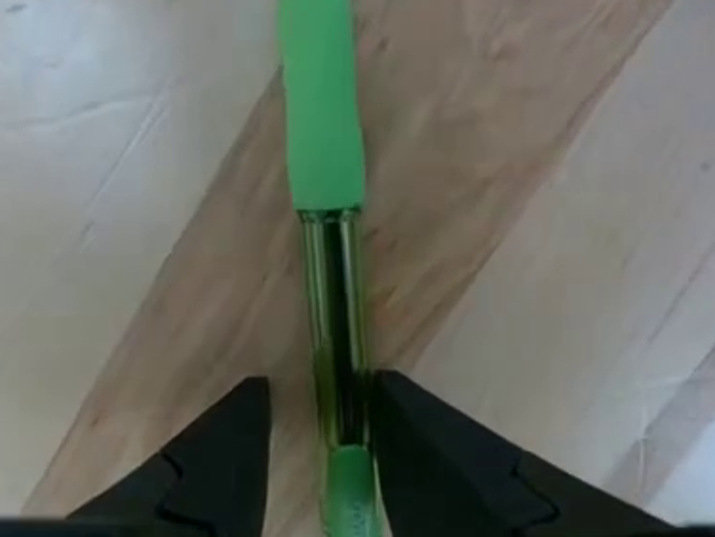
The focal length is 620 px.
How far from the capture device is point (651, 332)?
97 mm

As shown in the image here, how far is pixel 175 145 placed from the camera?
8.2 cm

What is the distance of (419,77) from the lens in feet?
0.28

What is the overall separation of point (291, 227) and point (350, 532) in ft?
0.16

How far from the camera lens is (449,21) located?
83mm

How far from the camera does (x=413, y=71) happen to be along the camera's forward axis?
84 mm

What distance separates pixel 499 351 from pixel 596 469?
0.03 meters

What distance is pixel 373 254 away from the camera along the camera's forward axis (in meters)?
0.09

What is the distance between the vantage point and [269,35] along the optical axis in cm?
8.1

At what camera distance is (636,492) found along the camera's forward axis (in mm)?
103

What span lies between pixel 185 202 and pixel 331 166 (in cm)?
2.1

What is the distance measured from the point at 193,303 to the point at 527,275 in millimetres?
48

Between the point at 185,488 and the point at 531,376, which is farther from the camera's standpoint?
the point at 531,376

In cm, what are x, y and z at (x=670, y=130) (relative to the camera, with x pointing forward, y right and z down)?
(9.0, 4.1, -1.8)

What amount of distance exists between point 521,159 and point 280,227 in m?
0.03

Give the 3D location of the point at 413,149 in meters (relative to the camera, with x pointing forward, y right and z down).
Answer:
(0.086, 0.007, -0.016)

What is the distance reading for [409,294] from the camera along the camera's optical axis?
0.09 m

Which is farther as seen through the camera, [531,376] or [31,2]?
[531,376]

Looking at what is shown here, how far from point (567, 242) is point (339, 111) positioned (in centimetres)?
3.8

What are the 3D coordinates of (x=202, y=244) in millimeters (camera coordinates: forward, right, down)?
(86, -22, -3)
